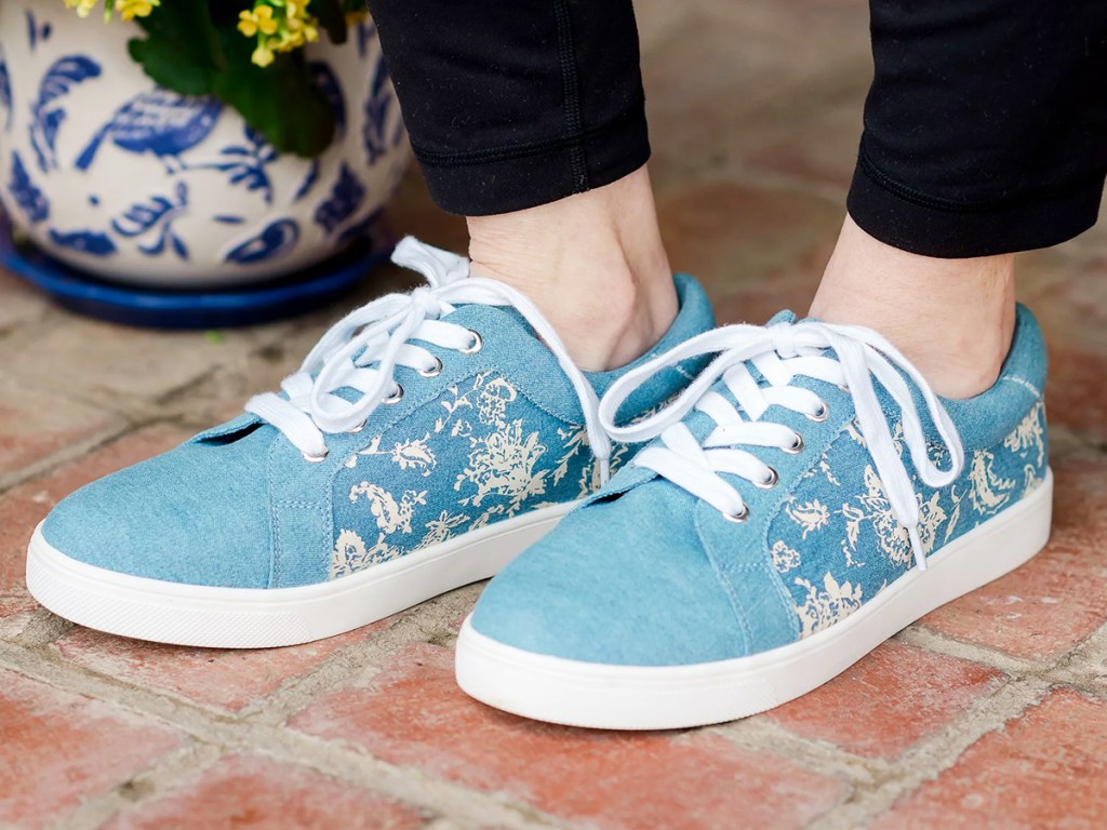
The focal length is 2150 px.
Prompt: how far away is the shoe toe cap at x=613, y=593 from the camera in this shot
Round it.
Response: 65 cm.

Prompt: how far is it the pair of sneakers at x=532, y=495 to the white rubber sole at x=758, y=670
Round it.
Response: 11 cm.

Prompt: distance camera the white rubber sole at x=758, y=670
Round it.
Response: 66 cm.

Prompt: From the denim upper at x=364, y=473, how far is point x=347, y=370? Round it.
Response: 4 cm.

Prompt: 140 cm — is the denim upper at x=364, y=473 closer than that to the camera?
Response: Yes.

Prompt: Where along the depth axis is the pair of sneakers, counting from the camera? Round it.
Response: 73 cm.

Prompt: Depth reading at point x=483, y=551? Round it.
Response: 73 cm.

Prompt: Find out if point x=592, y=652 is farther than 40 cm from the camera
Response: Yes.

